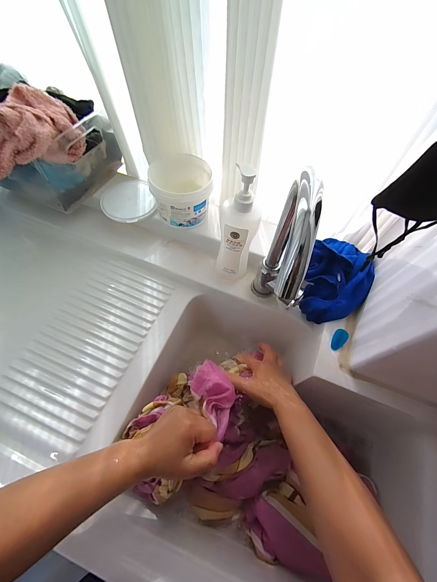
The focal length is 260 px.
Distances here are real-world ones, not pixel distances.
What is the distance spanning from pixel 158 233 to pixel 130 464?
0.443 m

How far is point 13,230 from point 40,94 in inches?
10.74

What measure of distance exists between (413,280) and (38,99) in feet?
2.127

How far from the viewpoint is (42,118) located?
41.6 cm

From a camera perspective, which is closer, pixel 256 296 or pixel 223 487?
pixel 223 487

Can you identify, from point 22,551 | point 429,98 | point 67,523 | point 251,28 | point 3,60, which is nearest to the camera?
point 22,551

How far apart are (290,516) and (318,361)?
23.3 centimetres

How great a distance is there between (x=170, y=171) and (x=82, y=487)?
0.534 meters

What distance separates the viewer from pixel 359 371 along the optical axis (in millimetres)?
409

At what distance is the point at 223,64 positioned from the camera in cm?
35.3

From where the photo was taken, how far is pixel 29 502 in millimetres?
250

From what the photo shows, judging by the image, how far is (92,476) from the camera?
281mm

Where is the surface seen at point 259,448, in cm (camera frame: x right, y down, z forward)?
(7.0, 26.7, 43.7)

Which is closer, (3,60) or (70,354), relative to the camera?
(70,354)

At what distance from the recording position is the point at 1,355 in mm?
425

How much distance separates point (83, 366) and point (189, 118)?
462 mm

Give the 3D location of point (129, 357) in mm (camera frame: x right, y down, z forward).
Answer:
(-157, 117, 452)

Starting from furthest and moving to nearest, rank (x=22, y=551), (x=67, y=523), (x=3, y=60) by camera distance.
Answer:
(x=3, y=60), (x=67, y=523), (x=22, y=551)

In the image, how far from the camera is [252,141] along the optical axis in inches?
16.62

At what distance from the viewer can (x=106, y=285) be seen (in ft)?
1.684

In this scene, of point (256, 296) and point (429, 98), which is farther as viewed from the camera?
point (256, 296)

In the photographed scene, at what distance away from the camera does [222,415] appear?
1.214ft

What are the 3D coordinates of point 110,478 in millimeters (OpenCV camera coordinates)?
(-120, 207, 284)
